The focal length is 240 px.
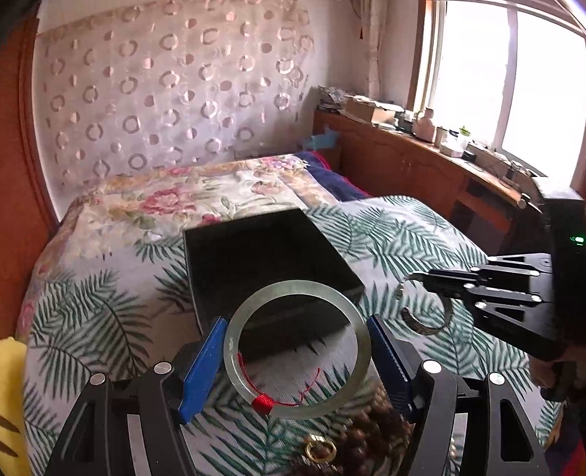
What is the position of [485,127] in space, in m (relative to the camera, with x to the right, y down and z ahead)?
(1.317, -0.807, 1.162)

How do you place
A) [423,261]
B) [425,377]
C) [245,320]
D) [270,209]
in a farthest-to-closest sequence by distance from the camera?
[270,209]
[423,261]
[245,320]
[425,377]

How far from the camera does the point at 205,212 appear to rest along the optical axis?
0.89 metres

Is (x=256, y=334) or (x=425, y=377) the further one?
(x=256, y=334)

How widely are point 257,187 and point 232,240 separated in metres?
0.89

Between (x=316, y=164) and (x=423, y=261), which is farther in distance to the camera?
(x=316, y=164)

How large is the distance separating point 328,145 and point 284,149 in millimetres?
492

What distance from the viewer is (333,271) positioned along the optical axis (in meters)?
0.21

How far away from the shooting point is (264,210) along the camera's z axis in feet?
3.04

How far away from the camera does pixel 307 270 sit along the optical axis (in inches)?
10.07

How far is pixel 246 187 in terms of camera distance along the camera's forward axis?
3.573 ft

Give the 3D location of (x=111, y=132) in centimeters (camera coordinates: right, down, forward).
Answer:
(-139.2, -84.9, 135.4)

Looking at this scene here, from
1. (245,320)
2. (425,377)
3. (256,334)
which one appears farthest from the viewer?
(256,334)

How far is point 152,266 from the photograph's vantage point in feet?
0.84

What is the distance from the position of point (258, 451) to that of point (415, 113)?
204.2cm

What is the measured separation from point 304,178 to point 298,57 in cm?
133.3

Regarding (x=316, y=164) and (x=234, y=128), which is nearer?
(x=316, y=164)

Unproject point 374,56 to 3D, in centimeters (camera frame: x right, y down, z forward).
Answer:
(68.1, -157.8, 156.6)

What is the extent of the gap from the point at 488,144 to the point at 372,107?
0.88m

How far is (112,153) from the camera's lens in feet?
4.74

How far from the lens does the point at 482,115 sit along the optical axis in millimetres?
1145

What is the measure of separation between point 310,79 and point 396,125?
879mm

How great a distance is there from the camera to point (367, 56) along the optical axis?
1.61 meters
